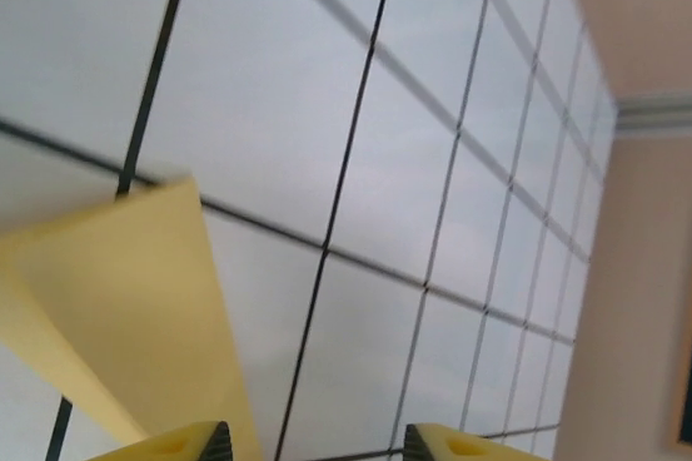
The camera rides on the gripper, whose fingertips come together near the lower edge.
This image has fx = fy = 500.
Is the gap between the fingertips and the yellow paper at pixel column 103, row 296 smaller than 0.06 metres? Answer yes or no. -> no
